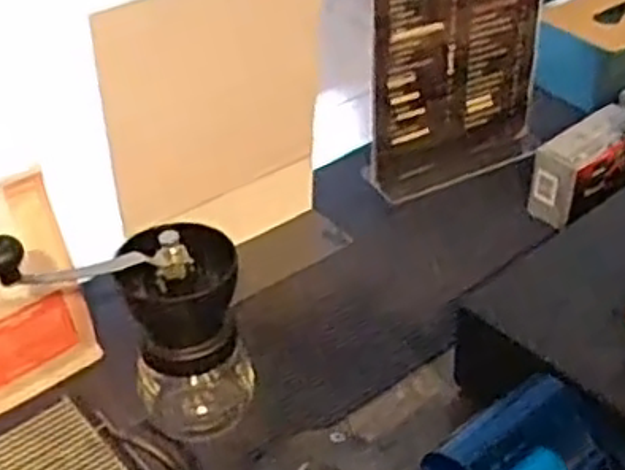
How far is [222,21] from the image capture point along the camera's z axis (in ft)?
2.48

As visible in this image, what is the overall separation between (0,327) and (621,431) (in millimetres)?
472

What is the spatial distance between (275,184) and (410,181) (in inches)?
6.07

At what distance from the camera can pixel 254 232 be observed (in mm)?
877

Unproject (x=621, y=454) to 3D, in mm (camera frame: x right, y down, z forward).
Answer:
(205, 146, 583)

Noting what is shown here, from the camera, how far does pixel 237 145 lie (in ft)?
2.72

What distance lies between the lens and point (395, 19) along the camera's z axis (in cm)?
84.6

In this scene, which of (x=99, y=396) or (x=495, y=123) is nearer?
(x=99, y=396)

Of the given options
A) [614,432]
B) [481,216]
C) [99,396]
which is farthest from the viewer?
[481,216]

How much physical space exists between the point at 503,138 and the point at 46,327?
52.8cm

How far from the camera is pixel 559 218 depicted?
2.906ft

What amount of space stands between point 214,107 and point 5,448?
32.7 cm

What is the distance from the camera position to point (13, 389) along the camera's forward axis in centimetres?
74.2

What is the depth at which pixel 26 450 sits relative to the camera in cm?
66.1

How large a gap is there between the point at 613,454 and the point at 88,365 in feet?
1.44

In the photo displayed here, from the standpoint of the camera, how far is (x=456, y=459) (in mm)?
570

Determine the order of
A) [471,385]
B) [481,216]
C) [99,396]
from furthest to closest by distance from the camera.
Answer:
[481,216] → [99,396] → [471,385]

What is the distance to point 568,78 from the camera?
1.03m

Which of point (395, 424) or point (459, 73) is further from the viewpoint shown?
point (459, 73)

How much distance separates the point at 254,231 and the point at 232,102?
0.433 feet

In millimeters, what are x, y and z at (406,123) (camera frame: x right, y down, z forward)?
(97, -115, 923)

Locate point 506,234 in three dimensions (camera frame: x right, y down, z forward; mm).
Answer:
(200, -1, 915)

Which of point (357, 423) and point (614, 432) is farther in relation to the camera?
point (357, 423)
